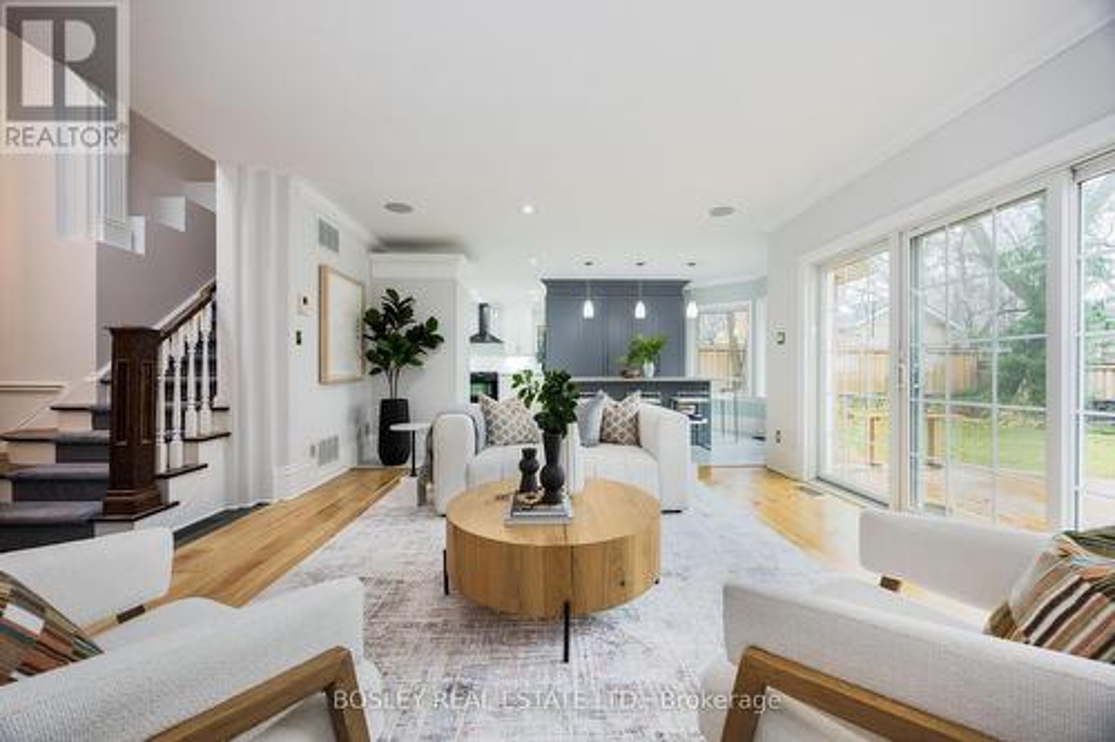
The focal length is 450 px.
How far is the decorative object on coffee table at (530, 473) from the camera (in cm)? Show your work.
Opposite edges: (529, 446), (528, 493)
Actual size ≈ 22.3 cm
Size in the image = √((529 − 528)² + (493 − 446)²) = 47 px
Distance from the camera = focal length × actual size ÷ size in the image = 450 × 22.3 ÷ 47 = 213.5 cm
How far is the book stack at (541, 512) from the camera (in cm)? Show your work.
Opposite edges: (507, 512), (572, 510)
Actual size ≈ 27.1 cm
Size in the image = √((572 − 507)² + (512 − 510)²) = 65 px
Distance from the camera = focal length × actual size ÷ size in the image = 450 × 27.1 ÷ 65 = 187.6 cm
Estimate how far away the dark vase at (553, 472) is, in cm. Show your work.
Opposite edges: (552, 432), (552, 505)
Actual size ≈ 33.2 cm
Size in the image = 505 − 432 = 73 px
Distance from the camera = focal length × actual size ÷ size in the image = 450 × 33.2 ÷ 73 = 204.7 cm
